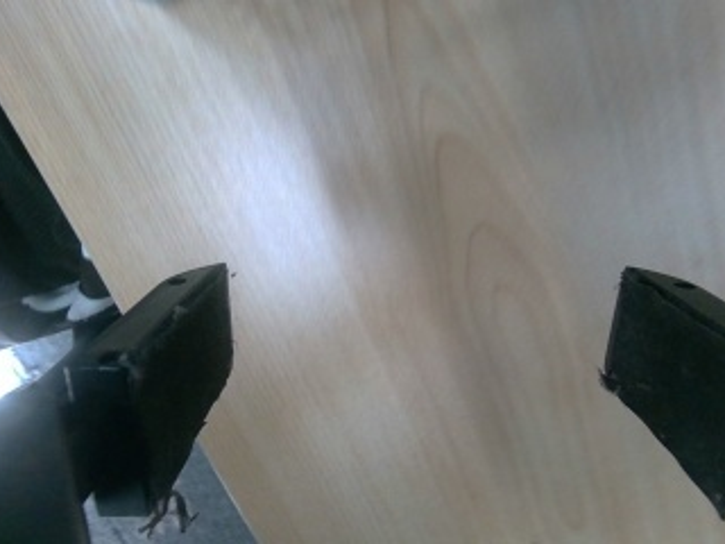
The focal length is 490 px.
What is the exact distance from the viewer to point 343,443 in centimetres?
18.3

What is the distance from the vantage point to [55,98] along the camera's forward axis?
0.500ft

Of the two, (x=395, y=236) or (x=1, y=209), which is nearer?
(x=395, y=236)

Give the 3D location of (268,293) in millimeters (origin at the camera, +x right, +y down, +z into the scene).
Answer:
(-32, 7, 167)

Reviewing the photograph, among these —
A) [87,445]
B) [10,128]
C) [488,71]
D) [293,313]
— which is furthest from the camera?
[10,128]

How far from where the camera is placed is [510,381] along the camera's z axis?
6.70 inches

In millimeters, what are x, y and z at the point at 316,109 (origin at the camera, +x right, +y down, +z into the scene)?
(-14, -49, 148)

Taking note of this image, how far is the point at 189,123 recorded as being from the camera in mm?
152

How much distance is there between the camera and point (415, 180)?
5.98 inches

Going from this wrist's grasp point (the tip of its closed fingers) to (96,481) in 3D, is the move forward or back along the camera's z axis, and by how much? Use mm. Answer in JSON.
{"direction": "back", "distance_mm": 46}

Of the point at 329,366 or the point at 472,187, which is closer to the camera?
the point at 472,187

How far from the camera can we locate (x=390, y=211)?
0.155m

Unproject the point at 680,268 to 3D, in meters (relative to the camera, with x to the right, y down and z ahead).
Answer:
(0.101, -0.001, 0.154)

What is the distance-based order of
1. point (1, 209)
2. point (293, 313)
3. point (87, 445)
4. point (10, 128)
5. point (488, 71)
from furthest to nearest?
1. point (1, 209)
2. point (10, 128)
3. point (293, 313)
4. point (488, 71)
5. point (87, 445)

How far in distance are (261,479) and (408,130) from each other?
14.0 centimetres

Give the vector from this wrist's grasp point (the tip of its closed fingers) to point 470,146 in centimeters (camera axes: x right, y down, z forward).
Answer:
(2.2, -4.4, 3.5)

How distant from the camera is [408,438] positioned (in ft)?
0.592

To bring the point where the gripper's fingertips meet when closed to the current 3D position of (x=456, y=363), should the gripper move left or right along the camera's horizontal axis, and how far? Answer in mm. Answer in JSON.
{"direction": "right", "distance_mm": 22}

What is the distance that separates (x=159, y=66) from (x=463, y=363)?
0.135 meters

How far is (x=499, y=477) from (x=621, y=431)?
0.153 ft

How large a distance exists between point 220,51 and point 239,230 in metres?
0.054

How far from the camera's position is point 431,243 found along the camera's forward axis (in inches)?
6.20

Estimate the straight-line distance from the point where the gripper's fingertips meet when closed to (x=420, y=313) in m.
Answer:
0.054

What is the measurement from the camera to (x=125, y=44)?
146 mm

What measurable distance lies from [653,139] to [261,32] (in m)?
0.119

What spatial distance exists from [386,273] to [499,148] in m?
0.052

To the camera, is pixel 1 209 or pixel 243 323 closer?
pixel 243 323
